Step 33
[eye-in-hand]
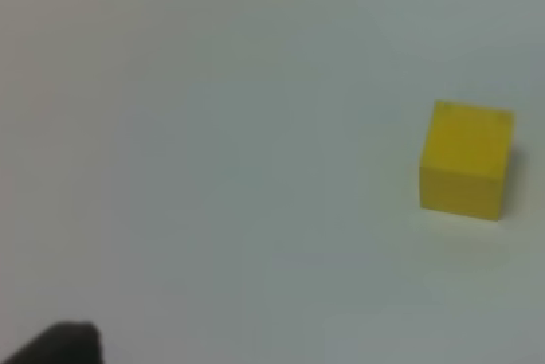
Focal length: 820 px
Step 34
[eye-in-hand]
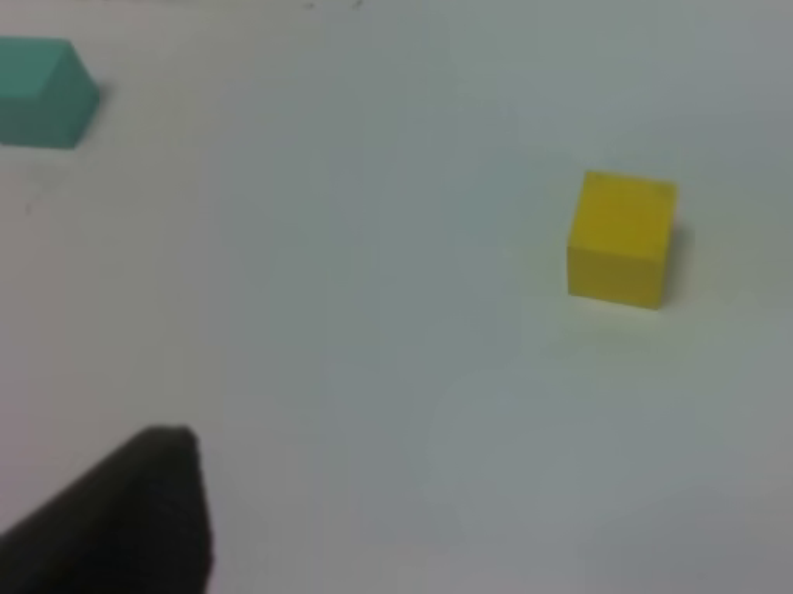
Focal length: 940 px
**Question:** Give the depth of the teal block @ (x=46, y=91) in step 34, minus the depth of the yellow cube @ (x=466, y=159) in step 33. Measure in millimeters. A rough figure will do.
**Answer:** 75 mm.

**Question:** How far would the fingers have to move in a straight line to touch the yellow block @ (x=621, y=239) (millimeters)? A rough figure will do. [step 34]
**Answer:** 273 mm.

